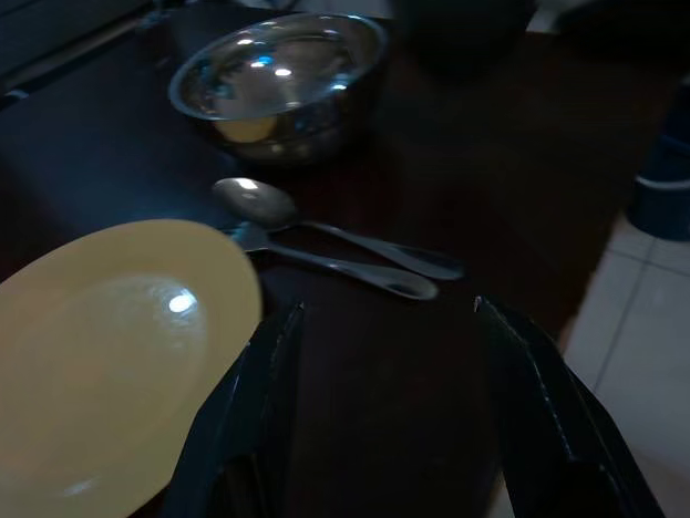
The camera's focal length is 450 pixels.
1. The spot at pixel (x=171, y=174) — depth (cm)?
37.4 centimetres
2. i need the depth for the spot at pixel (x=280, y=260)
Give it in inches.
11.4 inches
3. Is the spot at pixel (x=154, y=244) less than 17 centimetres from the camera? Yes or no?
no
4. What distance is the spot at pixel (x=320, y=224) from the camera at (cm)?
29.9 centimetres
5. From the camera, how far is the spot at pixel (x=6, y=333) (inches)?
10.6 inches
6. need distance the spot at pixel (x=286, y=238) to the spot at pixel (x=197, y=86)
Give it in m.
0.153 metres
